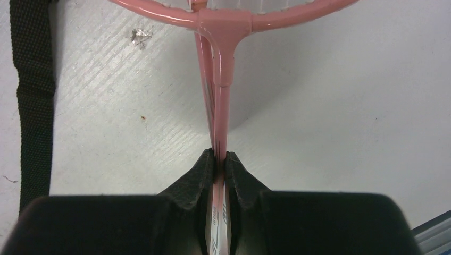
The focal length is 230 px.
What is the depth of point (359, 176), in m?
0.20
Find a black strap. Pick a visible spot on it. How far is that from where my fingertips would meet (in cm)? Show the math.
Where the fingertips would meet: pixel (219, 155), depth ≈ 14.9 cm
Black strap: pixel (41, 111), depth ≈ 14.3 cm
Forward = object depth - fingertip depth = 14.3 - 14.9 = -0.6 cm
Right of the fingertips ≈ -11.1 cm
Down from the fingertips ≈ -2.8 cm
Total distance = √(forward² + right² + down²) = √((-0.6)² + (-11.1)² + (-2.8)²) = 11.5 cm
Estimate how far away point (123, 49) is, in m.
0.13
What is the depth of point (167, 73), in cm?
14.1
